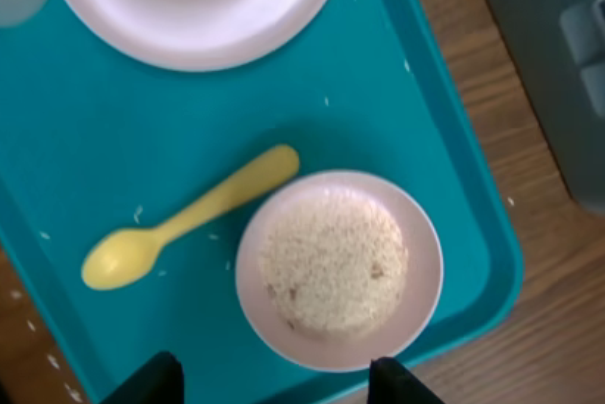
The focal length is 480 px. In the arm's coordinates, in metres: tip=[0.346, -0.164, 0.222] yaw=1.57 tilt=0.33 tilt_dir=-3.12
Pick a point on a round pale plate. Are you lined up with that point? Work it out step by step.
Round pale plate: pixel (336, 357)
Going straight down, the gripper lands at: (277, 225)
Gap right in the image ≈ 0.037 m
Gap up in the image ≈ -0.082 m
Image right, in the arm's axes = (cos(yaw), sin(yaw)) = (cos(1.57), sin(1.57)) = (0.001, 1.000)
Image up, in the arm's axes = (-sin(yaw), cos(yaw)) = (-1.000, 0.001)
Move = gap right × image right + gap up × image up = 0.037 × (0.001, 1.000) + (-0.082) × (-1.000, 0.001) = (0.082, 0.037) m
New position = tip + move = (0.346, -0.164) + (0.082, 0.037) = (0.428, -0.127) m
Length of the move = √(0.082² + 0.037²) = 0.090 m
Lined up (within 0.02 m)? 0.090 ≥ 0.02, so no
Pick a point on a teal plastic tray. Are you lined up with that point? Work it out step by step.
Teal plastic tray: pixel (90, 136)
Going straight down, the gripper lands at: (277, 225)
Gap right in the image ≈ -0.123 m
Gap up in the image ≈ 0.052 m
Image right, in the arm's axes = (cos(yaw), sin(yaw)) = (cos(1.57), sin(1.57)) = (0.001, 1.000)
Image up, in the arm's axes = (-sin(yaw), cos(yaw)) = (-1.000, 0.001)
Move = gap right × image right + gap up × image up = -0.123 × (0.001, 1.000) + 0.052 × (-1.000, 0.001) = (-0.052, -0.123) m
New position = tip + move = (0.346, -0.164) + (-0.052, -0.123) = (0.294, -0.287) m
Length of the move = √((-0.052)² + (-0.123)²) = 0.134 m
Lined up (within 0.02 m)? 0.134 ≥ 0.02, so no
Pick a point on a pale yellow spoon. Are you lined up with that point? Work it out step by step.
Pale yellow spoon: pixel (119, 261)
Going straight down, the gripper lands at: (277, 225)
Gap right in the image ≈ -0.101 m
Gap up in the image ≈ -0.028 m
Image right, in the arm's axes = (cos(yaw), sin(yaw)) = (cos(1.57), sin(1.57)) = (0.001, 1.000)
Image up, in the arm's axes = (-sin(yaw), cos(yaw)) = (-1.000, 0.001)
Move = gap right × image right + gap up × image up = -0.101 × (0.001, 1.000) + (-0.028) × (-1.000, 0.001) = (0.028, -0.101) m
New position = tip + move = (0.346, -0.164) + (0.028, -0.101) = (0.374, -0.265) m
Length of the move = √(0.028² + (-0.101)²) = 0.105 m
Lined up (within 0.02 m)? 0.105 ≥ 0.02, so no
